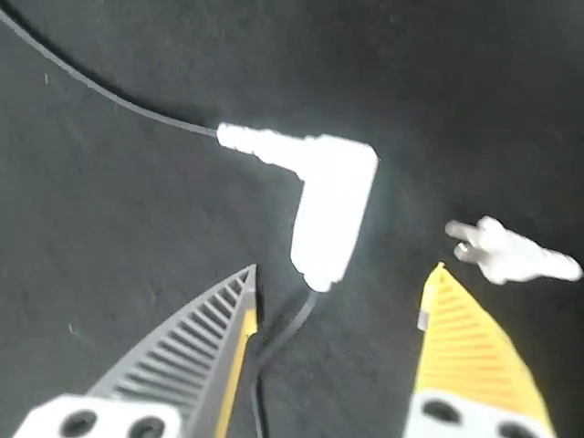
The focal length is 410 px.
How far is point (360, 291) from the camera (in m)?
0.177
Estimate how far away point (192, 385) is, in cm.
8.2
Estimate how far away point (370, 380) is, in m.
0.188
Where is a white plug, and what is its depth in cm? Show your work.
Pixel: (505, 255)
Endpoints: (497, 283), (521, 236)
Apparent size = sqrt((521 - 497)^2 + (283 - 236)^2) = 53 px
Actual size ≈ 2.1 cm
Distance from the camera = focal length * actual size / apparent size = 410 * 2.1 / 53 = 16.2 cm
